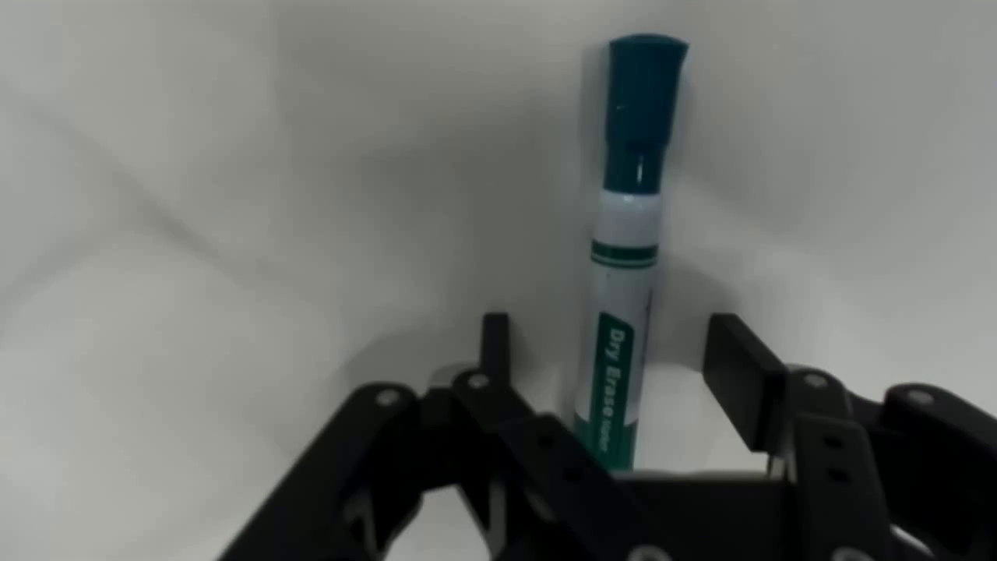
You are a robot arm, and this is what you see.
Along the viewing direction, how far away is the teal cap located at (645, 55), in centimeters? 13.0 centimeters
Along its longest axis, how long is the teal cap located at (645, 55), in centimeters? 3.6 centimeters
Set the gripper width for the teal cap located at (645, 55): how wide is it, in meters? 0.016 meters
